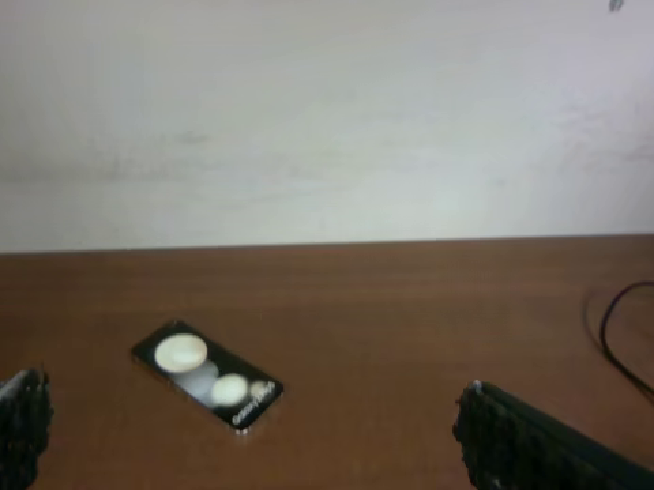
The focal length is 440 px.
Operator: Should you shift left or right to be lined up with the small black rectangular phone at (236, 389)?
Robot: Left.
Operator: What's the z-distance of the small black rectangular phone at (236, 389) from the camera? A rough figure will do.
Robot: 436 millimetres.
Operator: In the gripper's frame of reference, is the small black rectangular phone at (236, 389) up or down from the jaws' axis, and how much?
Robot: 247 millimetres down.
